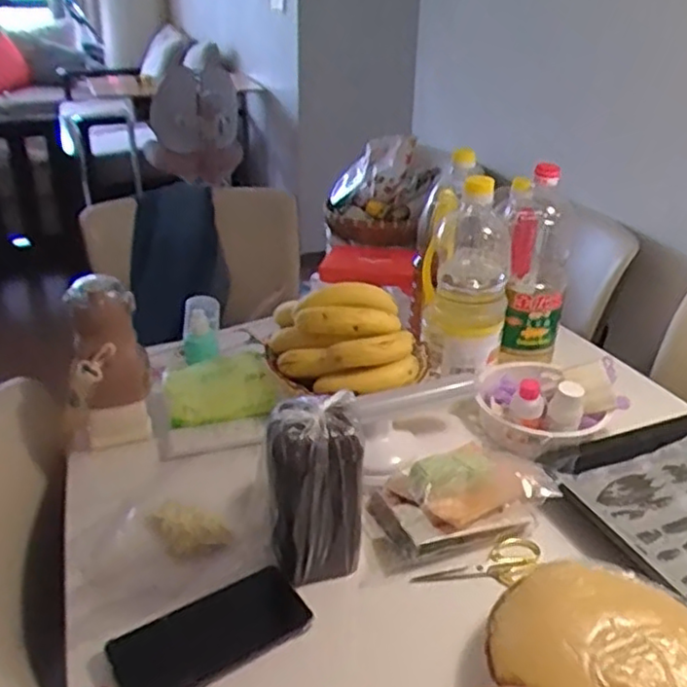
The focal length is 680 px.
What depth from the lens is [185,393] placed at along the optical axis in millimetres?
823

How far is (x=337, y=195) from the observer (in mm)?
1543

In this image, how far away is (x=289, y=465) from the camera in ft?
1.857

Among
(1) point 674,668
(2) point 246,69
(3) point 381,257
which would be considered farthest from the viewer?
(2) point 246,69

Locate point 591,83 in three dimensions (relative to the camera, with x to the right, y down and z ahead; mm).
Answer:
(643, -676, 1763)

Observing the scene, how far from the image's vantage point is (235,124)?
2.379m

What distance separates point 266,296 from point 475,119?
0.862 metres

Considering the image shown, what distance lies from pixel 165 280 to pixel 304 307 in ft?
1.656

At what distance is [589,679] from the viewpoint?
19.44 inches

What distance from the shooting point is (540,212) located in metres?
0.900

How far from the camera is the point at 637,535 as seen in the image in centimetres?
68.5

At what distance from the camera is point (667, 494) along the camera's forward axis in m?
0.735

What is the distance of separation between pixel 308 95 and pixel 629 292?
1.380 meters

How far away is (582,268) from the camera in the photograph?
1.200 meters

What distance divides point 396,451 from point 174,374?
0.291 meters

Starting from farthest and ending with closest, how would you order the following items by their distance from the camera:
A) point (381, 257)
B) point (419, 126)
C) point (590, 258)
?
point (419, 126)
point (381, 257)
point (590, 258)

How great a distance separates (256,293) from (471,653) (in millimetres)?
863

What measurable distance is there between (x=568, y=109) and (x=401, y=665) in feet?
5.348

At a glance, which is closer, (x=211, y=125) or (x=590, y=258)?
(x=590, y=258)

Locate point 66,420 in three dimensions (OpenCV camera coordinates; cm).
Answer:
(-31.6, 8.8, 77.6)

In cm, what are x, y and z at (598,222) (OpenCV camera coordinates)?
(43.2, -20.5, 114.9)

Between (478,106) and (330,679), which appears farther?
(478,106)

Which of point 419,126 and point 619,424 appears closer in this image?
point 619,424
